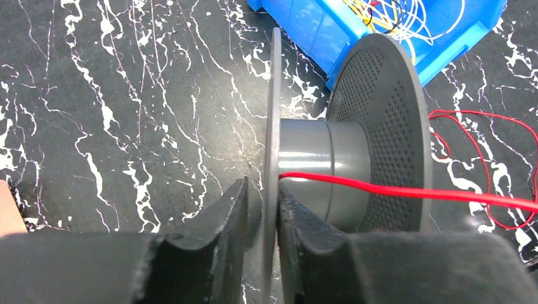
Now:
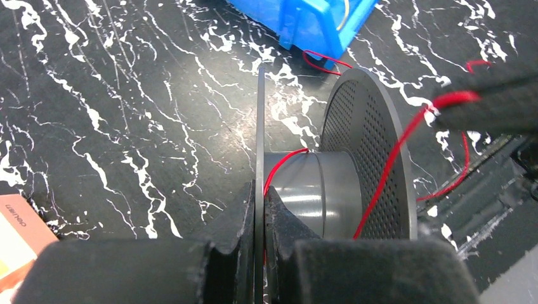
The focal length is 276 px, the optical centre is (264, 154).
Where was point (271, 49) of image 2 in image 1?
[316, 88]
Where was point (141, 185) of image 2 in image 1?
[138, 203]
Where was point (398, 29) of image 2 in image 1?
[459, 99]
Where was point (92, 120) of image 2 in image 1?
[104, 119]
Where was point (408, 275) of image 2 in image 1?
on the gripper
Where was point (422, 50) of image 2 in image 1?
[482, 129]
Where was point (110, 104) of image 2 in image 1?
[128, 107]
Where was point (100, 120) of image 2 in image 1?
[112, 121]
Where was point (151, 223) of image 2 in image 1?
hidden
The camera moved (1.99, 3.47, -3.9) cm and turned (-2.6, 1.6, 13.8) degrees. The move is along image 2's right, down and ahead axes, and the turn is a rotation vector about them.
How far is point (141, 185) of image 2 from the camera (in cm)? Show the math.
Match in image 1: (138, 203)
Lens distortion: small
Without the rotation = (138, 203) rotated by (2.6, -1.6, -13.8) degrees = (144, 220)
Parallax in y = 220 - 185 = 35 px
Pixels from centre = 220 - 154 = 66 px
Depth = (focal length · move down - pixels from centre · move ahead) / parallax = (276 · 3.47 - 66 · (-3.9)) / 35 = (957.72 - (-257.4)) / 35 = 1215.12 / 35 = 34.7 cm
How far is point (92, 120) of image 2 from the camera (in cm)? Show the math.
Match in image 1: (104, 119)
Lens distortion: small
Without the rotation = (104, 119) rotated by (2.6, -1.6, -13.8) degrees = (88, 147)
Parallax in y = 147 - 120 = 27 px
Pixels from centre = 147 - 154 = -7 px
Depth = (focal length · move down - pixels from centre · move ahead) / parallax = (276 · 3.47 - (-7) · (-3.9)) / 27 = (957.72 - 27.3) / 27 = 930.42 / 27 = 34.5 cm
